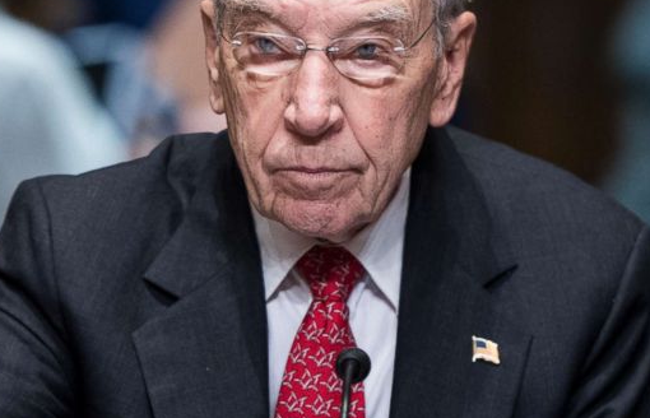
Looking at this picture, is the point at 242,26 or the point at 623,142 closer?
the point at 242,26

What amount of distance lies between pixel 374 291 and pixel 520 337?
0.19 meters

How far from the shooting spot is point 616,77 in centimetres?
722

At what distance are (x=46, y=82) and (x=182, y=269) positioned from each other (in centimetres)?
231

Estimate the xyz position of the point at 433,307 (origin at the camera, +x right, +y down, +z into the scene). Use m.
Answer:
(0.13, 0.12, 2.22)

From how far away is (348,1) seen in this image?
206 centimetres

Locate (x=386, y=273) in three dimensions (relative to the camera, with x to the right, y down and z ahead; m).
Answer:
(0.08, 0.08, 2.27)

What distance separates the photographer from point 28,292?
2221 millimetres

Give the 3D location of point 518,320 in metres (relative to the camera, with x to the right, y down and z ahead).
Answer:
(0.23, 0.13, 2.23)

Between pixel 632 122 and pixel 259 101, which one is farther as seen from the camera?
pixel 632 122

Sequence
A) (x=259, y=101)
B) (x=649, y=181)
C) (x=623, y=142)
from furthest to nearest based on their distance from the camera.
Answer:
(x=623, y=142) > (x=649, y=181) > (x=259, y=101)

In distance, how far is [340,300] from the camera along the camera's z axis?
2.22 m

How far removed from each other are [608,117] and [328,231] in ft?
17.4

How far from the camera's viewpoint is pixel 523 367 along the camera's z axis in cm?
219

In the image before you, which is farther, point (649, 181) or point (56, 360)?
point (649, 181)

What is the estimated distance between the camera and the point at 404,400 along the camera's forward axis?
7.08 ft

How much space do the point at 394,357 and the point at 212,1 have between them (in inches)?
18.8

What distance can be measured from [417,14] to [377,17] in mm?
71

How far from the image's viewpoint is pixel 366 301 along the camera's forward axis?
2265 millimetres

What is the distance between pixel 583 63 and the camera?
285 inches

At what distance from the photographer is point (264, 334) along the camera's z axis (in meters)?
2.21

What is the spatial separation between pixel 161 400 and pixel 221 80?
382mm

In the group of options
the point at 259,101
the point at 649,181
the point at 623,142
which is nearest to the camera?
the point at 259,101
